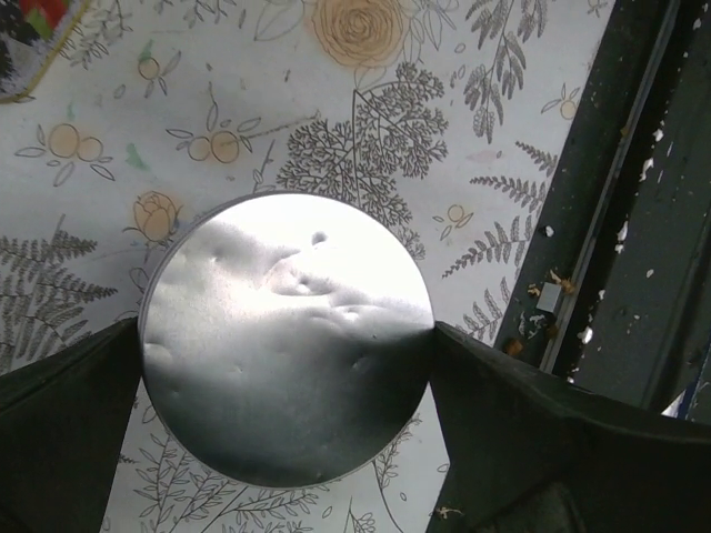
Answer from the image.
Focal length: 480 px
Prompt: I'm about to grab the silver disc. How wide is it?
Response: About 7.8 cm

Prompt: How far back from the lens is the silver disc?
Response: About 12.7 cm

